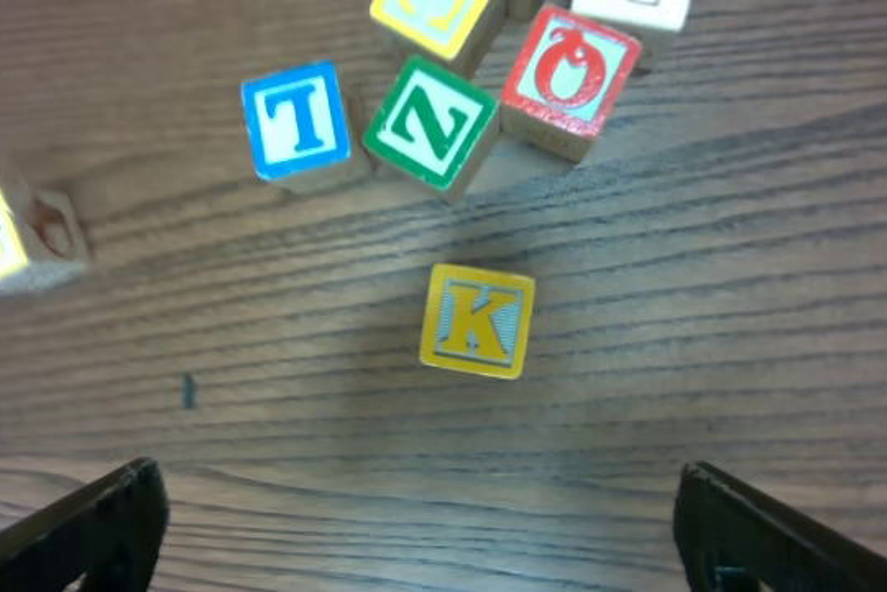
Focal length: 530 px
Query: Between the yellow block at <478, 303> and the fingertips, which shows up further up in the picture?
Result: the yellow block at <478, 303>
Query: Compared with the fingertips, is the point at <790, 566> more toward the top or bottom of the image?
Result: bottom
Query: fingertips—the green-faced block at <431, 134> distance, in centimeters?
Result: 9.9 centimeters
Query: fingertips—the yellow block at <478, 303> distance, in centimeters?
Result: 6.8 centimeters
